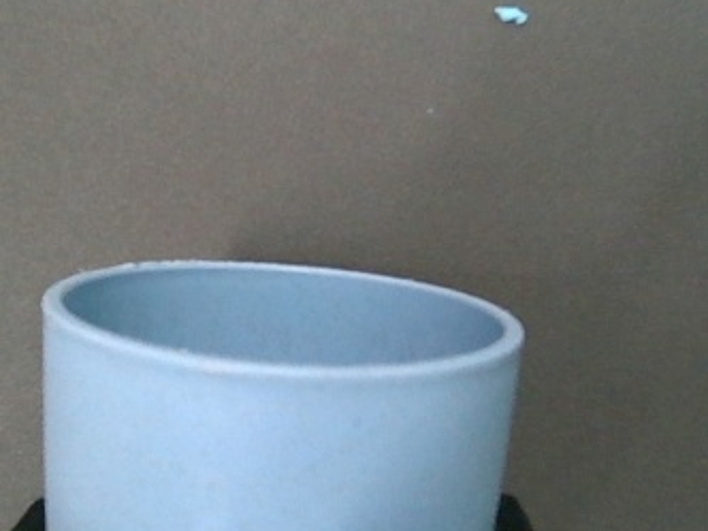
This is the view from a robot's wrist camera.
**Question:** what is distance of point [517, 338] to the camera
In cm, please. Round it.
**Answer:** 12cm

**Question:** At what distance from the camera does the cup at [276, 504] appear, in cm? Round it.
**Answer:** 10cm

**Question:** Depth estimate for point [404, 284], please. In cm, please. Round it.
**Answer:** 16cm

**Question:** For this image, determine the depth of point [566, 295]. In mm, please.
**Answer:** 191mm

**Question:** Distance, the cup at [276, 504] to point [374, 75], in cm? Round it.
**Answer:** 12cm

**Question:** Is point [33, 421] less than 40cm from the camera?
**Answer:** yep

